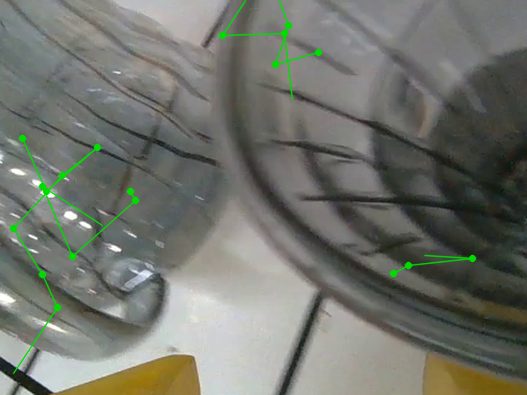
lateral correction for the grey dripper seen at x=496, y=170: Right
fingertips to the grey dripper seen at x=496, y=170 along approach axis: 5.5 cm
